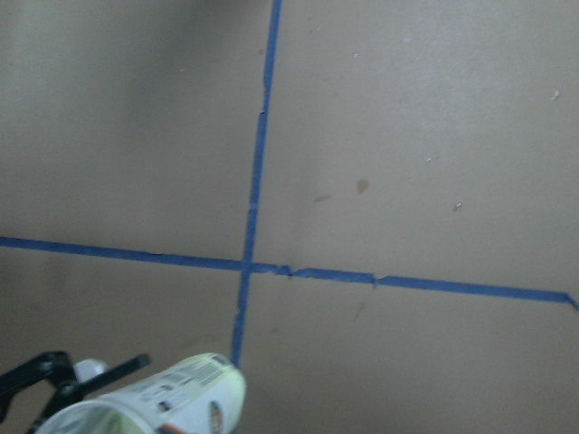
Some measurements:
### How far is pixel (329, 159) away from pixel (214, 370)? (Unit: mm)
228mm

### Tell me the distance between the camera and pixel (214, 370). (Unit: mm)
340mm

### How far away from the viewer does pixel (57, 172) sit? (Unit: mm)
449mm

### Tell me how far into the scene pixel (164, 314) sits, measured from the camera. (Unit: mm)
415mm

